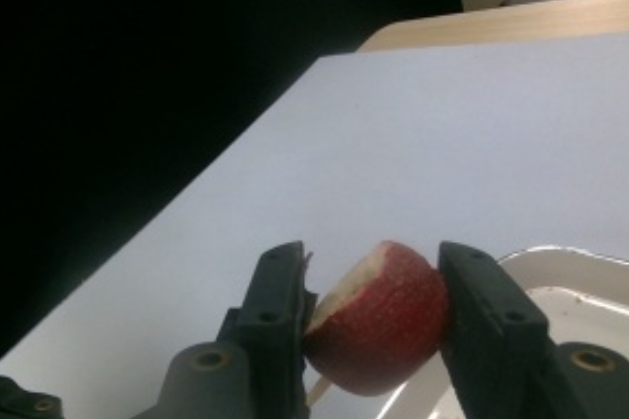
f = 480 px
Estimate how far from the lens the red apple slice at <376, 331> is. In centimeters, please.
8.4 cm
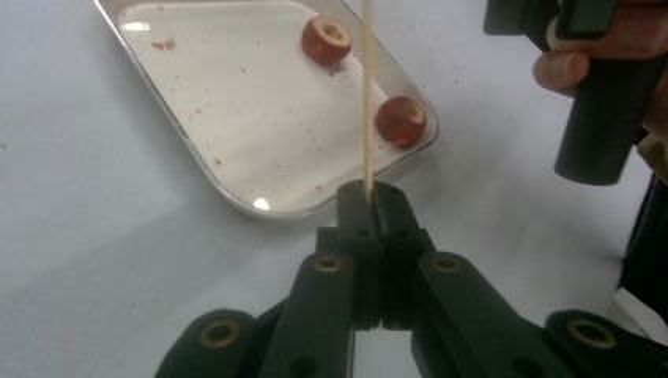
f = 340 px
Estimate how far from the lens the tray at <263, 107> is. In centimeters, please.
17.6 cm
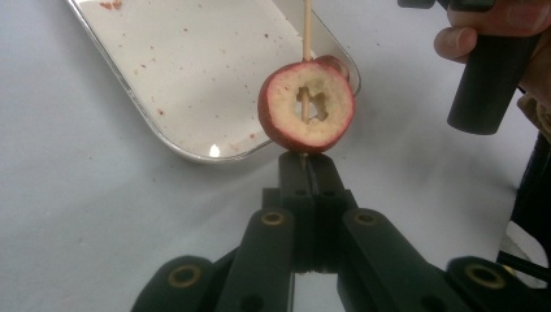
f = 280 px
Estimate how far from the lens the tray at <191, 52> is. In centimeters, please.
16.1 cm
